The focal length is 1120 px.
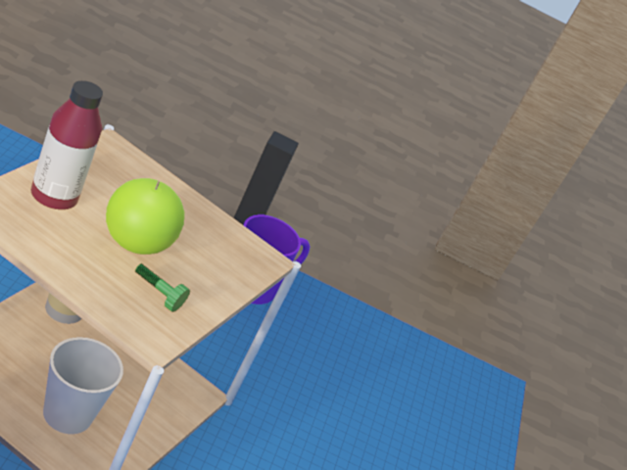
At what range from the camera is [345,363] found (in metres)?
1.520

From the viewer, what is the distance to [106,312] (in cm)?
107.7

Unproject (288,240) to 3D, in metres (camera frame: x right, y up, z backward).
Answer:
(-0.035, -0.008, -1.555)

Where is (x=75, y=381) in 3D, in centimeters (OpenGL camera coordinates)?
(-26.9, -16.6, -126.8)

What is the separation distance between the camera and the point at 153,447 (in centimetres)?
127.1

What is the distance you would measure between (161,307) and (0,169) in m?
0.550

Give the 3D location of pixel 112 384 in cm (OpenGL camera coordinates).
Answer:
(-22.2, -16.5, -123.5)

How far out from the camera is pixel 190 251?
1.196 metres

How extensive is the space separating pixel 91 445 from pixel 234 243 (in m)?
0.274

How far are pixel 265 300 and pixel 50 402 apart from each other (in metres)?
0.405

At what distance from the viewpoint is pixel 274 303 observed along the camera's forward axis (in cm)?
127.7

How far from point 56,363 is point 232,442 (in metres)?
0.238

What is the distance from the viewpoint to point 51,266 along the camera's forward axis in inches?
43.16

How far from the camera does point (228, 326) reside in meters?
1.488

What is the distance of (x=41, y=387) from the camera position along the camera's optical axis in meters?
1.277

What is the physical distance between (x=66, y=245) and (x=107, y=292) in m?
0.072

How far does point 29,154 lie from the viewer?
1.605 meters
